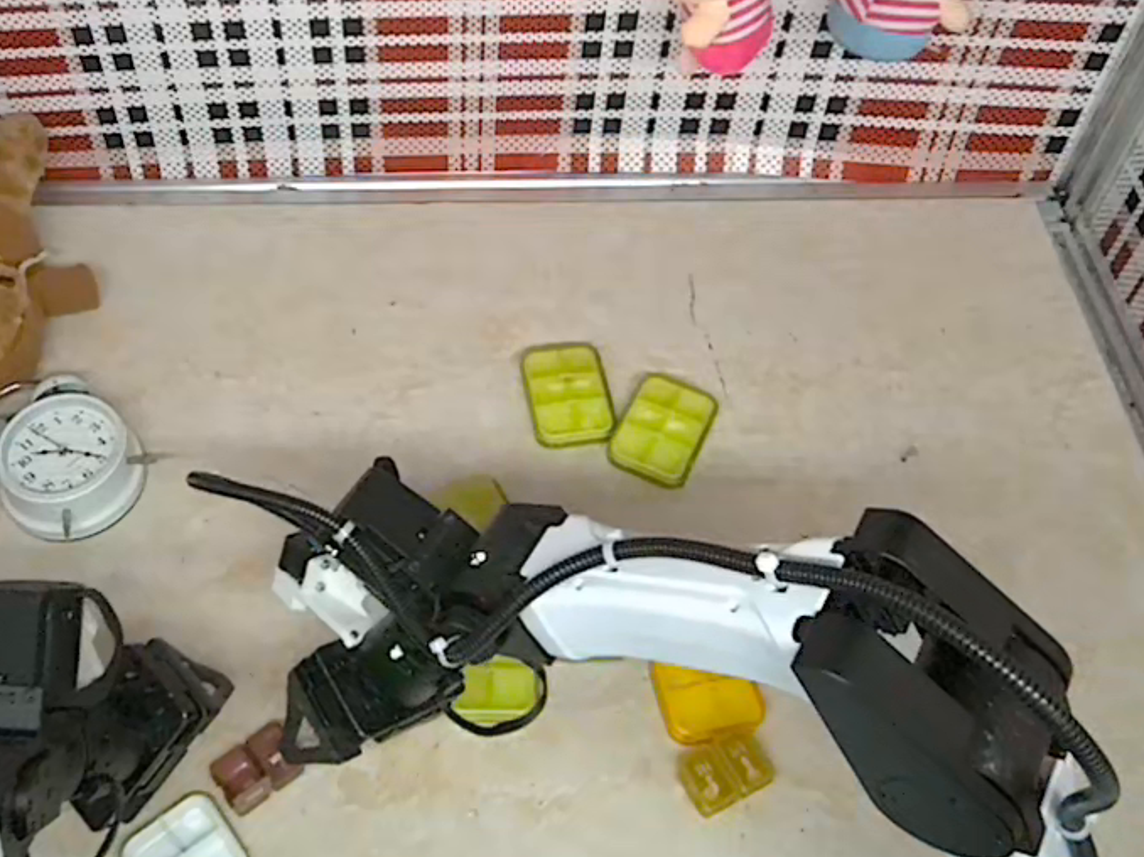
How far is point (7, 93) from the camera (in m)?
1.197
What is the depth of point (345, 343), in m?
1.119
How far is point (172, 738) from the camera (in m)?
0.758
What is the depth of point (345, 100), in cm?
122.4
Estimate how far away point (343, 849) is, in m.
0.848
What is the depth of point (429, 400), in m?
1.084
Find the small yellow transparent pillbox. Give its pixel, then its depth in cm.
(716, 780), 85.0 cm
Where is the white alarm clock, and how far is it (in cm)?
(63, 461), 99.9 cm
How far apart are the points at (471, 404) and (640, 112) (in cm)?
36.9
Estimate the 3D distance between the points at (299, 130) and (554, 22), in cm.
28.7
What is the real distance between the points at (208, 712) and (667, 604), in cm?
33.5
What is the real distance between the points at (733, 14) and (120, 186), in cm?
65.7
